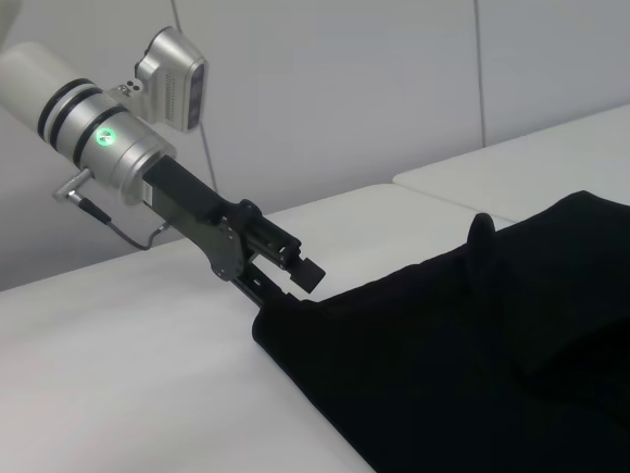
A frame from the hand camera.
Which has the larger depth value, point (159, 182) or point (626, 231)? Answer: point (626, 231)
Camera distance of point (473, 47) (cm)? Leave out the unit. Answer: 93.6
Say the depth of point (487, 241). I need it in cm. Leave out the unit. Answer: 60.0
camera distance: point (568, 51) less than point (607, 156)? Write 1 for yes and 0 for no. Answer: 0
Let me check the distance from point (127, 277) to point (607, 156). I need it in cm. Leave out the unit. Answer: 59.0
How much distance separates the camera from point (127, 277) (cm)? Leave out the unit. Answer: 69.1
Judging from the image, how far is point (473, 47) from point (159, 182) (cm)? Leave out the unit. Answer: 60.5
Give an estimate of the distance between point (568, 51) and point (626, 231). I need it in cm. Leave out the unit. Answer: 50.4
